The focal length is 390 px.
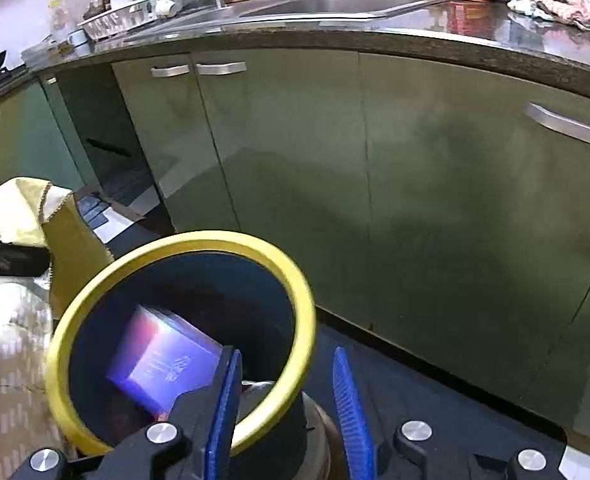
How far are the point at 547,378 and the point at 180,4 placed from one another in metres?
1.73

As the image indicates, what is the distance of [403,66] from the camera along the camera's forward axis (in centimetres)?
48.0

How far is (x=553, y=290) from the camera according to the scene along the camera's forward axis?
1.698ft

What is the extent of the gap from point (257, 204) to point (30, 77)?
1.44 metres

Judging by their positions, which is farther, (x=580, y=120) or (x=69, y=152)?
(x=69, y=152)

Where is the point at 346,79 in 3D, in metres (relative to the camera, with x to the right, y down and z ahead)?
(0.078, -0.244, 0.554)

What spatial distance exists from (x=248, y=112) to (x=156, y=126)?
0.41 meters

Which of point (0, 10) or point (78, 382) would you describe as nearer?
point (78, 382)

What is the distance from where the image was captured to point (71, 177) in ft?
5.88

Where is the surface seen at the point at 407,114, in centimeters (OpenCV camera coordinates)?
(16.1, -18.0, 52.5)

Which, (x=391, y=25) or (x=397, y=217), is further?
(x=397, y=217)

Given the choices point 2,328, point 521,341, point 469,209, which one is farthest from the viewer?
point 521,341

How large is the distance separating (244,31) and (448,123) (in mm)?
382

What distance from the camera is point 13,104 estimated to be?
1401 mm

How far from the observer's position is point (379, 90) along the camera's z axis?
530 mm

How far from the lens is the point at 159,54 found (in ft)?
2.64

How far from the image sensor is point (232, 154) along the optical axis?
867mm

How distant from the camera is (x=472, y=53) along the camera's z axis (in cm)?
40.1

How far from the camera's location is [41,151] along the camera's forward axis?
160.4 cm

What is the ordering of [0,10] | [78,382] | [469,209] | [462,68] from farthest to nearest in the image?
[0,10] > [469,209] > [462,68] > [78,382]

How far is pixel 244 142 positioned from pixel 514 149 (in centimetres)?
54.6

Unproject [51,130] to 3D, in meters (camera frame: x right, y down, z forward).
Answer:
(-1.196, -0.565, 1.609)

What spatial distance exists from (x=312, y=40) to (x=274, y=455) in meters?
0.55
